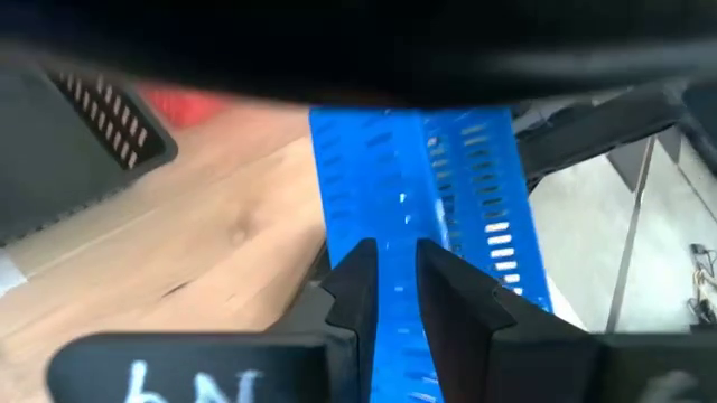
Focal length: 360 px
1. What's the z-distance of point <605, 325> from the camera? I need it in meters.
about 2.09m
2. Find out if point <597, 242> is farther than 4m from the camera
no
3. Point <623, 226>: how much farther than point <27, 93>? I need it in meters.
about 2.48m
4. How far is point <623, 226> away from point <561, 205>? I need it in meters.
about 0.79m
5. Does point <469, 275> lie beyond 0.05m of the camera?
yes
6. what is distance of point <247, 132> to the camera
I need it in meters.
about 0.26m
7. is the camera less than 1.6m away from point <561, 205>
no
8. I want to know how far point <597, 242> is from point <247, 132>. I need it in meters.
about 2.72m
